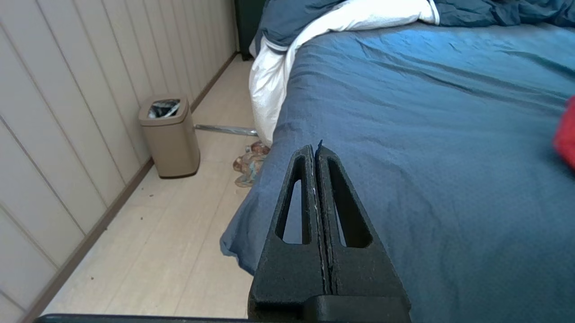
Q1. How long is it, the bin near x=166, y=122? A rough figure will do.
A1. 300 mm

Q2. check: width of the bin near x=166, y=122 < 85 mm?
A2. nope

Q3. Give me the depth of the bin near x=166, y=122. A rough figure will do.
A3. 941 mm

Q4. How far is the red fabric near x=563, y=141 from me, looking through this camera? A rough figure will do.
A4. 380 mm

